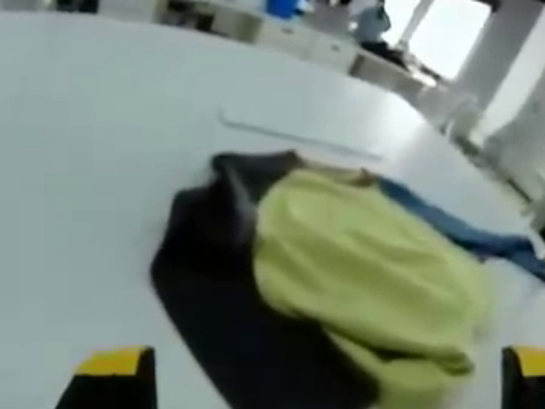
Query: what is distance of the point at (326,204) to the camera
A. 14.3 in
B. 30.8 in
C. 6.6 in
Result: A. 14.3 in
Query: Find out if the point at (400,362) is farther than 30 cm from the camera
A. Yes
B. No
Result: B. No
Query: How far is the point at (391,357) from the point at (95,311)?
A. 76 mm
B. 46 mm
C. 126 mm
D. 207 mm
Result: D. 207 mm
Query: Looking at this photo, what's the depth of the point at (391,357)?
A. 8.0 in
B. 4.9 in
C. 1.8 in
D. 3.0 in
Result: A. 8.0 in
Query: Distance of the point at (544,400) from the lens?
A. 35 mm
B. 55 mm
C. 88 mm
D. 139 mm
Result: B. 55 mm
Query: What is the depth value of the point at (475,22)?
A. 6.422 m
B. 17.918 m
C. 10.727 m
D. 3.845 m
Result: D. 3.845 m
